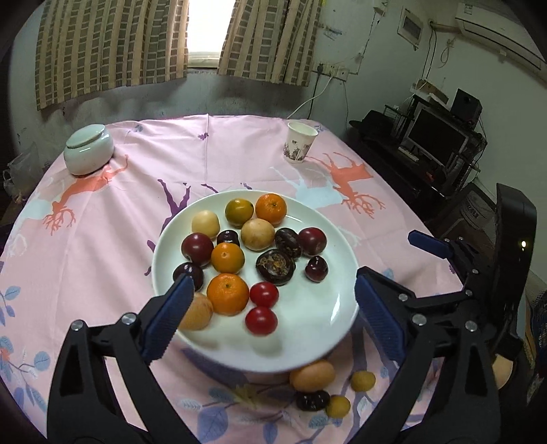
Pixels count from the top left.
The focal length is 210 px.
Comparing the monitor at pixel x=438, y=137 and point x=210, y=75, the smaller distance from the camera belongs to point x=210, y=75.
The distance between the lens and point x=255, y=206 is 0.324 m.
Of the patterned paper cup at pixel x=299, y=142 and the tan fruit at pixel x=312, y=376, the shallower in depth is the tan fruit.
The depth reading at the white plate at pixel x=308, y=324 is 0.219 m.
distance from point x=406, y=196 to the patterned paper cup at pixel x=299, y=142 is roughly 0.780 m
